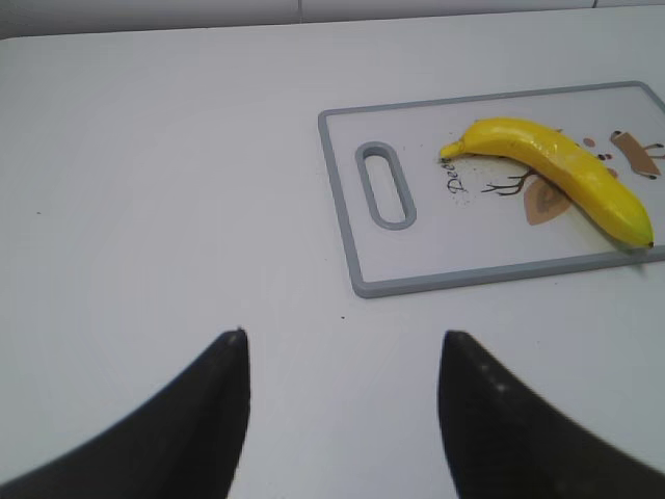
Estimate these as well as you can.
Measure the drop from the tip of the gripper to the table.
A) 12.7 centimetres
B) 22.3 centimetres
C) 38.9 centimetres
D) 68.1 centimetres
B)
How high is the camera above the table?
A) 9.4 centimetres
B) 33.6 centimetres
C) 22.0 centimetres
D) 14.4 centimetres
B)
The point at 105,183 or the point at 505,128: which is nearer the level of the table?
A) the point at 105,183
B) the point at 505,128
A)
